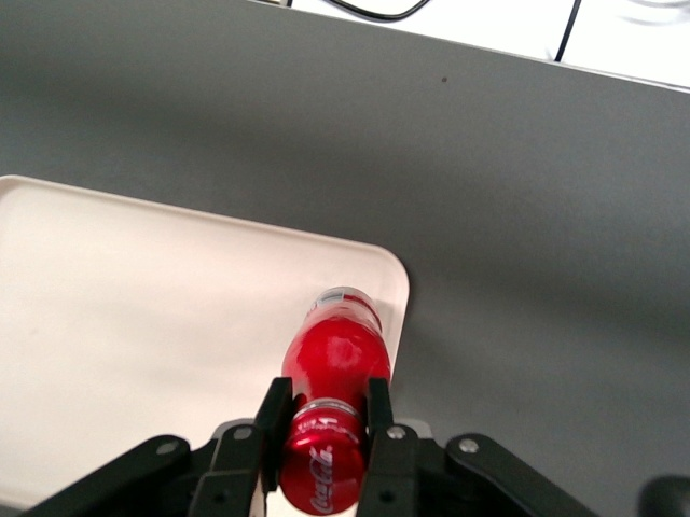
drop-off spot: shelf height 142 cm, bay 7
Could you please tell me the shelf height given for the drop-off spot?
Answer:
The shelf height given is 142 cm.
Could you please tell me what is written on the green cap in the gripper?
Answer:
The cap is red, and it says Coca-Cola.
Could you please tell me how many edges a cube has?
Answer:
A cube has twelve edges.
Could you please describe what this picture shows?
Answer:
A black gripper holds a red Coca-Cola bottle over the corner of a pale tray on a dark grey surface.
For this image, determine the depth of point (x=163, y=451).
Answer:
About 10 centimetres
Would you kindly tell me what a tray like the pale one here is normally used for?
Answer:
A tray is normally used for holding or carrying items such as food and drinks.
